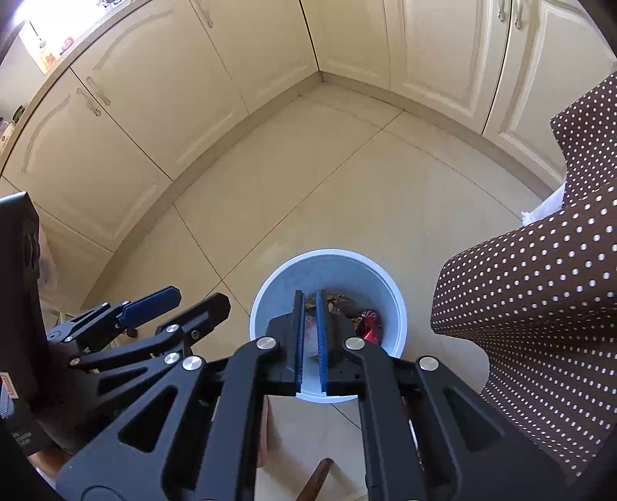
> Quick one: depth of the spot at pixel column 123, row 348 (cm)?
Maybe 7.6 centimetres.
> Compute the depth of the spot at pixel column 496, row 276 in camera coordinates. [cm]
Its depth is about 16.4 centimetres.
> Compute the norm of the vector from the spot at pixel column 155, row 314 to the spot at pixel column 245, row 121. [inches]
37.9 inches
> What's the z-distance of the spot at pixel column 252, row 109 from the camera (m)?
I'd say 0.894 metres.
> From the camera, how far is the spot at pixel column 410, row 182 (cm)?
The camera is 69.4 centimetres from the spot at pixel column 410, row 182.
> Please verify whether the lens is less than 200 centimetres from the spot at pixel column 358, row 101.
yes
